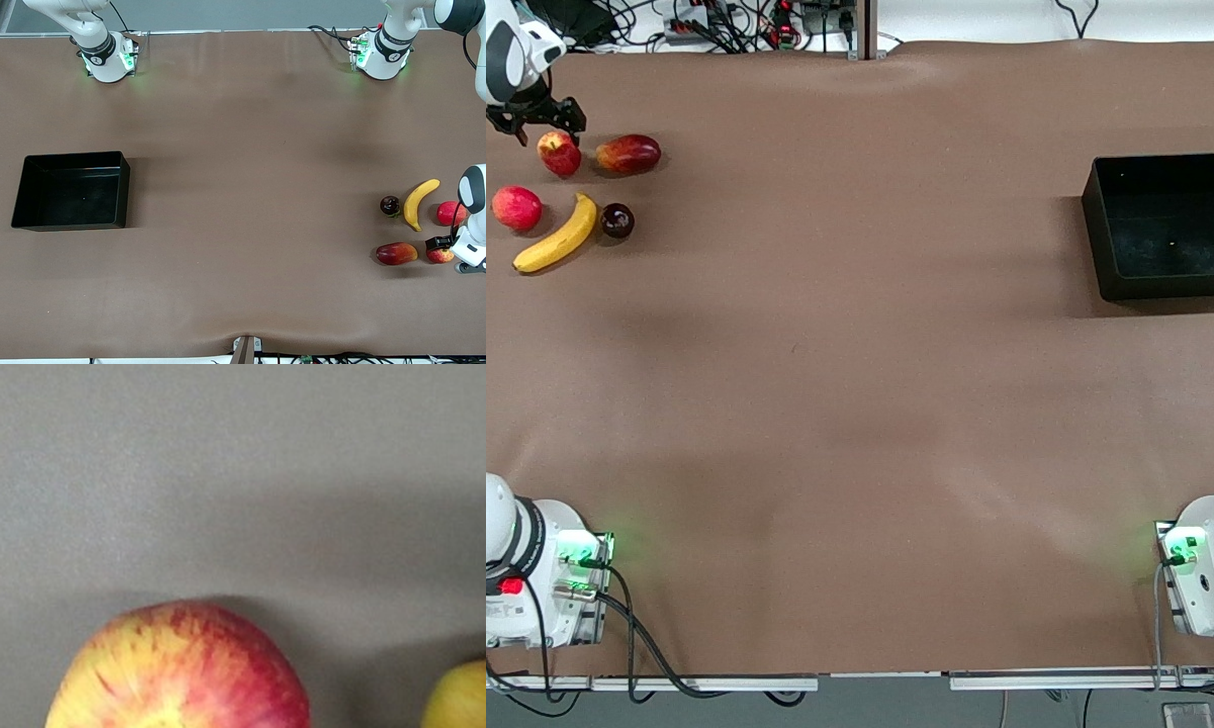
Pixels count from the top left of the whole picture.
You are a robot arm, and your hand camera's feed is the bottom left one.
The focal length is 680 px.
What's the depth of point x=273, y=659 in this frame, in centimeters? 17.5 cm
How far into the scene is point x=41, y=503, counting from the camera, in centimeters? 22.3 cm
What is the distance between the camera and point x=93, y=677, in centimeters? 16.1 cm
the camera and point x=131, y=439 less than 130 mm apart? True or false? False
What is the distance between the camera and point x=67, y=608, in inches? 8.8 in
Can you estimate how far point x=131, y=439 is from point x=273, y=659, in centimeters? 9.0 cm
